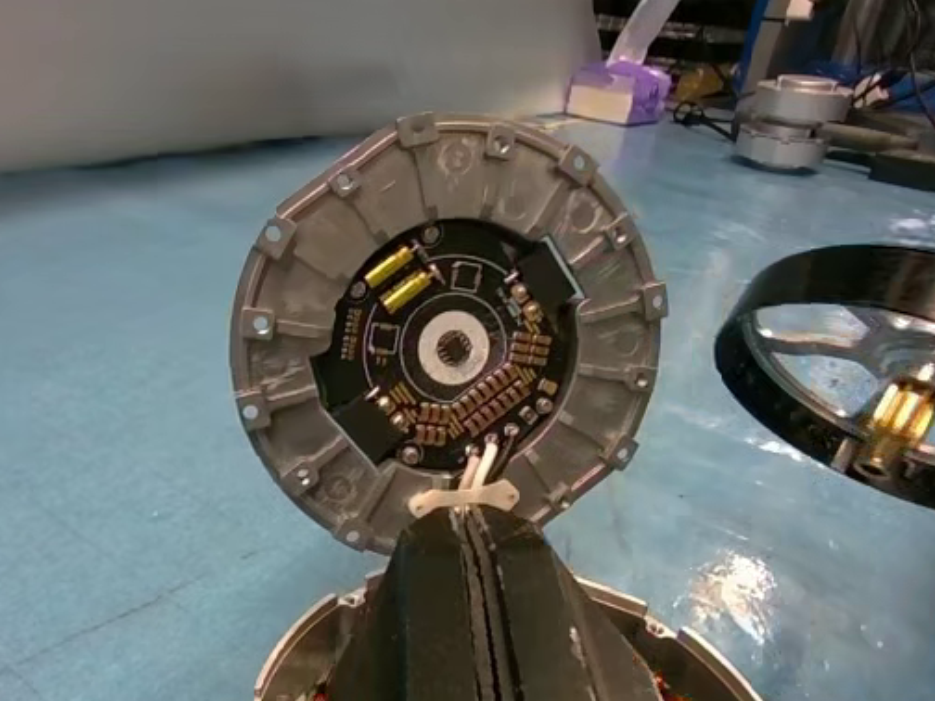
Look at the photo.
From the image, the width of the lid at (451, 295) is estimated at 8 cm.
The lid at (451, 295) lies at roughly 14 cm from the camera.
